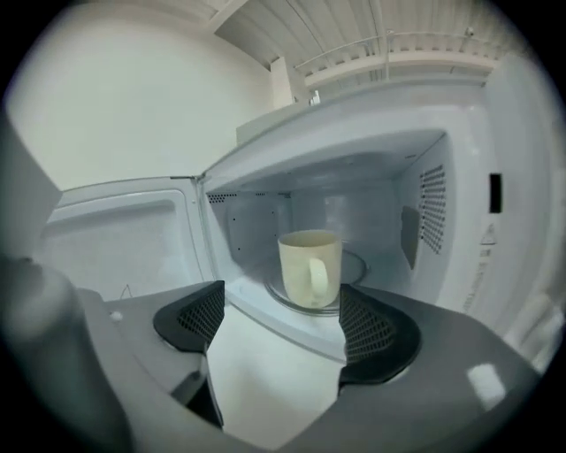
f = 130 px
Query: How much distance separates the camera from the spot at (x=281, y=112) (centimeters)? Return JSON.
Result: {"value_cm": 57.3}
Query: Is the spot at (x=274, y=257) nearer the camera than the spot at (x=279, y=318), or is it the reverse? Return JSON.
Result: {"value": "spot at (x=279, y=318)"}
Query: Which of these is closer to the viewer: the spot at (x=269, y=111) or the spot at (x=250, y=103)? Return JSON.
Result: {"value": "spot at (x=250, y=103)"}
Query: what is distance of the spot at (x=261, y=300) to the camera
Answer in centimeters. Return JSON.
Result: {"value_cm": 18.8}
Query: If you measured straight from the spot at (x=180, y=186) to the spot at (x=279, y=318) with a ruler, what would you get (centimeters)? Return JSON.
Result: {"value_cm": 23.4}
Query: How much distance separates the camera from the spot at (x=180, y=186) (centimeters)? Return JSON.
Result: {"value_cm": 17.0}
